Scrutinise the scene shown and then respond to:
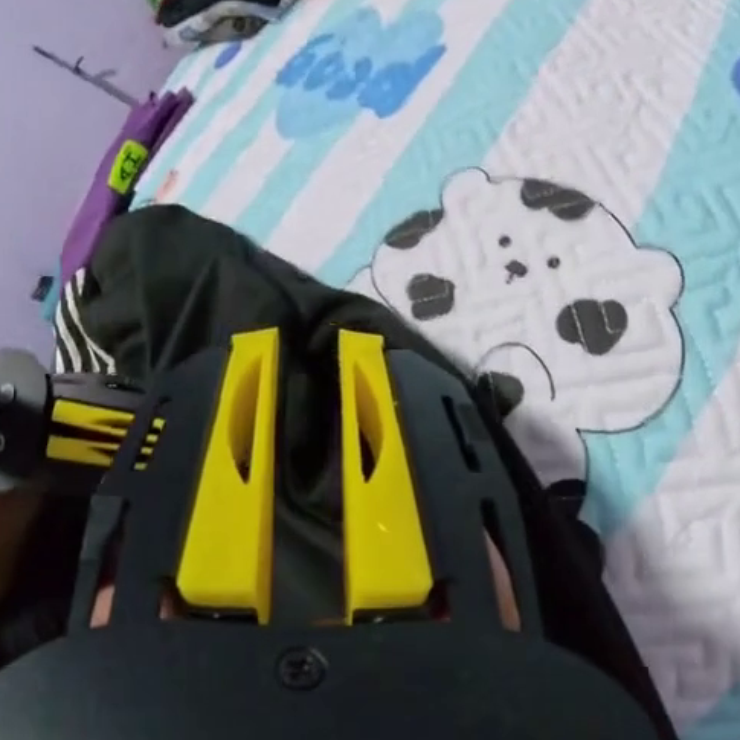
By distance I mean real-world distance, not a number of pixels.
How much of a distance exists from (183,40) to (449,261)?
828 millimetres

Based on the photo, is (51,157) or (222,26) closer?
(222,26)

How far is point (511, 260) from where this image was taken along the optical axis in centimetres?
21.2

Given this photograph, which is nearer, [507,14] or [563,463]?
[563,463]

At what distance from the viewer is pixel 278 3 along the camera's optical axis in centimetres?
49.9

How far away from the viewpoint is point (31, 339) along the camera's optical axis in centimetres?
241.4

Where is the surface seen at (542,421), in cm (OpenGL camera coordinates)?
(7.6, -2.3, -18.2)

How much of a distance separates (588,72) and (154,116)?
0.65m

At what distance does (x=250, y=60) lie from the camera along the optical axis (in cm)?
51.3

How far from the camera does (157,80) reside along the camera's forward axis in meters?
2.08

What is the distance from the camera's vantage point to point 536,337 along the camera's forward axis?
0.19 m

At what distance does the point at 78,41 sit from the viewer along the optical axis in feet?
5.53

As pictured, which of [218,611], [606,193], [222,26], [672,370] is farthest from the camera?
[222,26]

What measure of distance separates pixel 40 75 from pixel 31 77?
5.9 centimetres

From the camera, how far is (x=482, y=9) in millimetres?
277

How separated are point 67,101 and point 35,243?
935 mm

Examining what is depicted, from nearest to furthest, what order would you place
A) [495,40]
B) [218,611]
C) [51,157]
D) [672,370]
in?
[218,611] < [672,370] < [495,40] < [51,157]

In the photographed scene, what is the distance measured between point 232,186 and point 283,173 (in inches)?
3.09

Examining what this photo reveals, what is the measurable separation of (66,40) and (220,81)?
7.758 ft

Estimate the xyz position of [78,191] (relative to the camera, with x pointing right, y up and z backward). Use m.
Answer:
(-1.815, 1.117, -2.158)

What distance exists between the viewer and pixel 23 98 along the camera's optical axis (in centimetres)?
166.9

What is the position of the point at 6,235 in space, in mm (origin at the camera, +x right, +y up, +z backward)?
(-2280, 831, -2014)

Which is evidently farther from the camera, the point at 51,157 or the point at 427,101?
the point at 51,157
